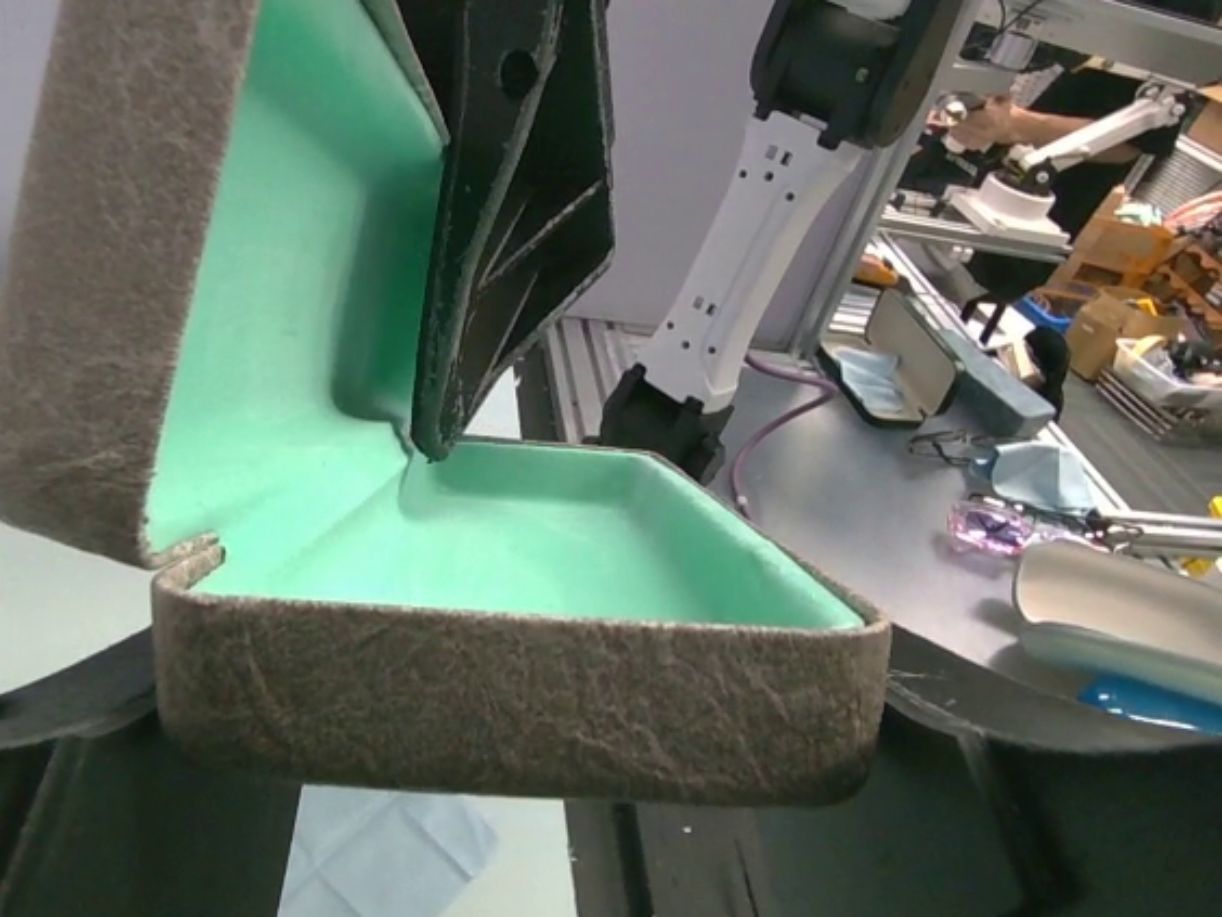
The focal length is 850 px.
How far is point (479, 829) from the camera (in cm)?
47.7
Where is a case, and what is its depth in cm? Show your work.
Position in the image: (926, 373)
Edges: (851, 401), (935, 332)
Size in the image = √((935 − 851)² + (401 − 332)²) = 109 px
Actual size ≈ 11.8 cm
Distance from the camera = focal length × actual size / size in the image = 850 × 11.8 / 109 = 92.0 cm
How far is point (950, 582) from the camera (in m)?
0.718
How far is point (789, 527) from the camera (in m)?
0.731
